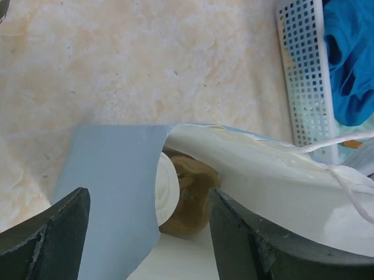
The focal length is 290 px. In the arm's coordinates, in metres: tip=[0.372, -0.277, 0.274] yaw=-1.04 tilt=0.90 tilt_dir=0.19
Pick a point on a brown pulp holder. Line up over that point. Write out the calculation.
Brown pulp holder: pixel (193, 198)
Going straight down, the gripper lands at: (145, 194)
Error right in the picture ≈ 0.158 m
Error up in the picture ≈ -0.046 m
Picture right, in the arm's axes = (cos(yaw), sin(yaw)) = (cos(-1.04), sin(-1.04)) = (0.506, -0.862)
Picture up, in the arm's axes = (-sin(yaw), cos(yaw)) = (0.862, 0.506)
Move = error right × picture right + error up × picture up = 0.158 × (0.506, -0.862) + (-0.046) × (0.862, 0.506) = (0.040, -0.159) m
Target = tip + move = (0.372, -0.277) + (0.040, -0.159) = (0.412, -0.436) m
Distance to move = √(0.040² + (-0.159)²) = 0.164 m
Already lined up (within 0.02 m)? 0.164 ≥ 0.02, so no
